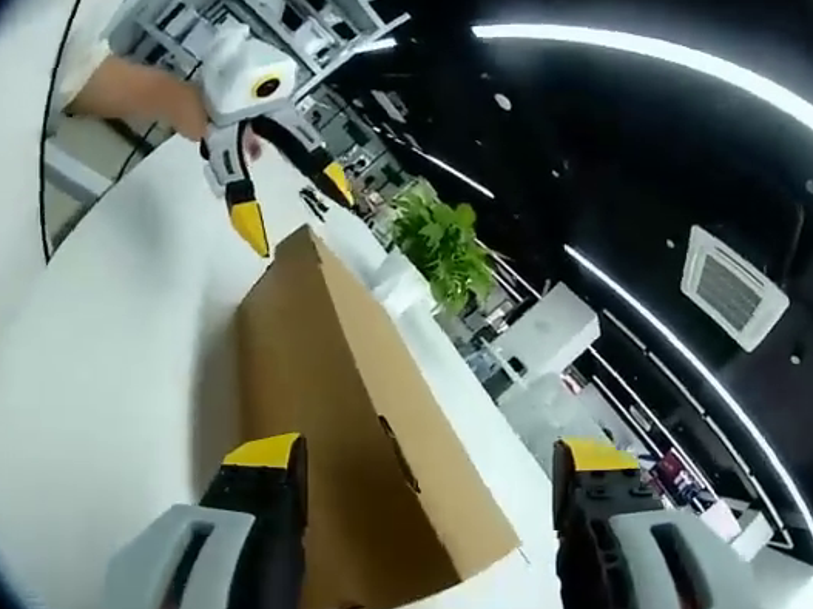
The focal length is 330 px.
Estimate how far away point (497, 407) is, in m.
1.140
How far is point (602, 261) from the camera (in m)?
3.733
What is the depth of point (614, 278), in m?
3.726
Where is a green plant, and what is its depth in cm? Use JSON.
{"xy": [432, 232], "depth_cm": 76.4}
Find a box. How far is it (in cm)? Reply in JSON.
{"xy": [404, 521], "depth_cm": 10.3}
